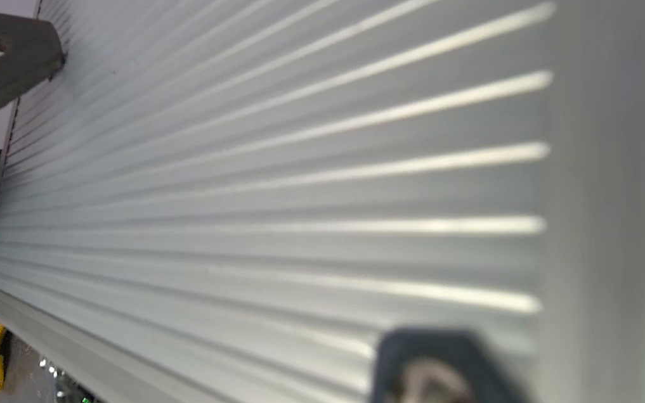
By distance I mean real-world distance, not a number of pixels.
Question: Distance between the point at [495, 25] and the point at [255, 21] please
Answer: 0.037 meters

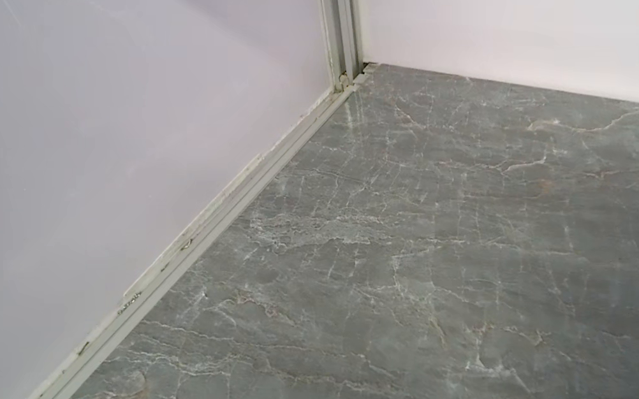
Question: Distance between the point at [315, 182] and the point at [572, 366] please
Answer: 0.235 meters

